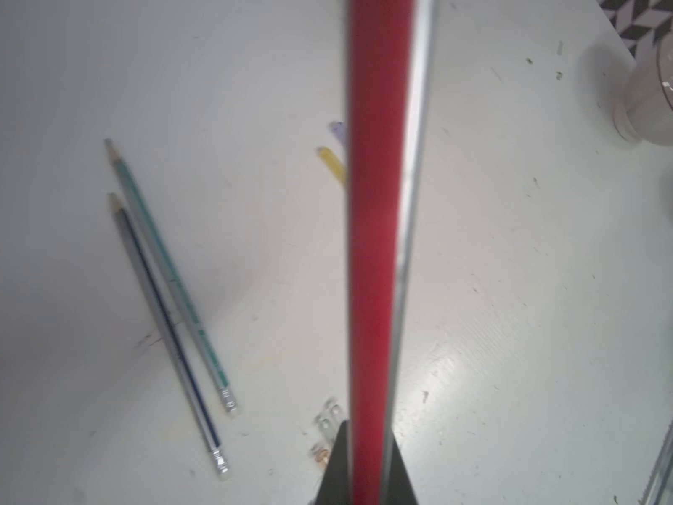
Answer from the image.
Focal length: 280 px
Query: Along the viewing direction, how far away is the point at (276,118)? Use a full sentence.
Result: Along the camera's viewing axis, the point at (276,118) is 23.2 cm out.
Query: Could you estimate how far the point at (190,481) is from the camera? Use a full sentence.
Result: In camera coordinates, the point at (190,481) has a depth of 17.0 cm.
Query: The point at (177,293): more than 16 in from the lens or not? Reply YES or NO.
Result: NO.
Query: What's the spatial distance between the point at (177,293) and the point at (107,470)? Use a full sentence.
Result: Measured in 3D, the distance from the point at (177,293) to the point at (107,470) is 10.0 cm.
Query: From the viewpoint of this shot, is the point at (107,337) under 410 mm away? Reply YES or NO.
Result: YES.
